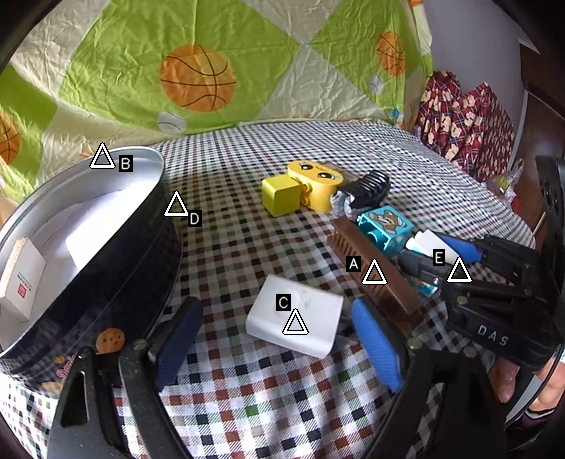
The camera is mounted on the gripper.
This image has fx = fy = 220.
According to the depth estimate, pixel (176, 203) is 21.8 cm from the camera.
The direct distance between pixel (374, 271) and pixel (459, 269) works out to 6.1 cm.
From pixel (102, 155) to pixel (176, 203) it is 13.5 cm.
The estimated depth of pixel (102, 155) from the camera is 19.5 cm.
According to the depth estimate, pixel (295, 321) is 10.6 cm from the camera.
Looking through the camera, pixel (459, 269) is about 10.1 cm away.
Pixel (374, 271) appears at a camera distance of 12.9 cm.
